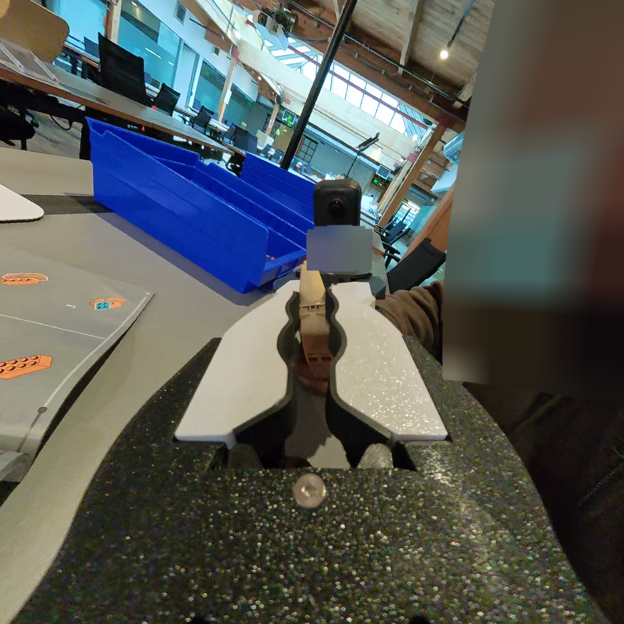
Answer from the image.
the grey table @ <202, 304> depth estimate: 12.1 inches
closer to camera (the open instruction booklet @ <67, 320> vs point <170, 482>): Point <170, 482>
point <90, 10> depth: 174.6 inches
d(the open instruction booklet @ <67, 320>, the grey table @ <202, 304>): 4.9 inches
